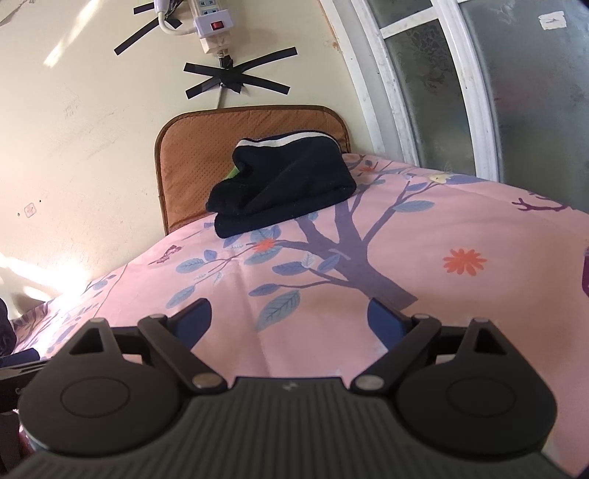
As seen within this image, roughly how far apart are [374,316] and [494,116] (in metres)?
0.354

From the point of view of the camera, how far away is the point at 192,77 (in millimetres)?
421

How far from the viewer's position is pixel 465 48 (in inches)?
9.40

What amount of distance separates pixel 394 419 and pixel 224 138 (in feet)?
1.580

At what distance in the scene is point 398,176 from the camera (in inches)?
12.97

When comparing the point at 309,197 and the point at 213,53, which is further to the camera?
the point at 213,53

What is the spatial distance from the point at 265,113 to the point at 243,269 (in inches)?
12.72

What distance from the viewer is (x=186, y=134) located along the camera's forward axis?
1.436 feet

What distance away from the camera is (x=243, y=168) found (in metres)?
0.407

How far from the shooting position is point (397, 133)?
1.738 feet

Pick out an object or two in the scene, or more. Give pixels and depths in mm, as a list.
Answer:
- power strip (211,26): 346 mm

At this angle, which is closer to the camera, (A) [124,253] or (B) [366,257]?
(B) [366,257]

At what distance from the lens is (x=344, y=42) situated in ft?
1.492

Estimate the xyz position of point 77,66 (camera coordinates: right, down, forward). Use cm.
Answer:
(-39.6, -31.8, 33.2)

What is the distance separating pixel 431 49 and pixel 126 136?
0.548m

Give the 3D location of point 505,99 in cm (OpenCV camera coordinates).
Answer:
(28.9, -17.9, 24.5)

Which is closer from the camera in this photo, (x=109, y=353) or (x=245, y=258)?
(x=109, y=353)

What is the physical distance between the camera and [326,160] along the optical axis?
33.4 centimetres
